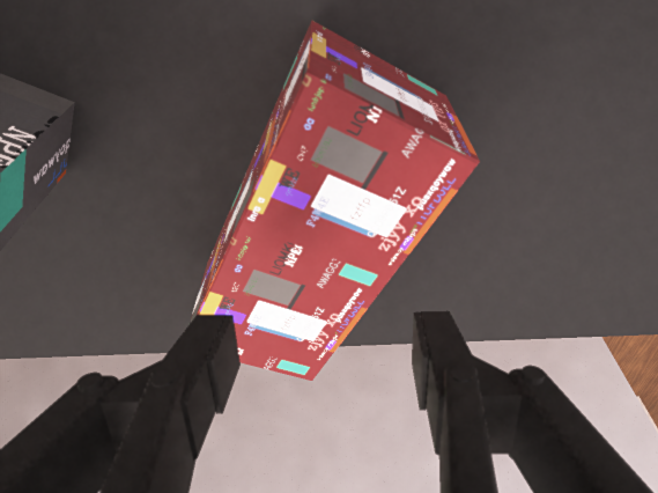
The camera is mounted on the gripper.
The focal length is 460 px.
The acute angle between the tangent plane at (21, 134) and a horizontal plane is 90°.
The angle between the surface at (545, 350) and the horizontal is 90°.
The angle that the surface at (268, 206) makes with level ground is 0°.
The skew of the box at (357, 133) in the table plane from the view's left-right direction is 64°.
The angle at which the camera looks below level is 51°.
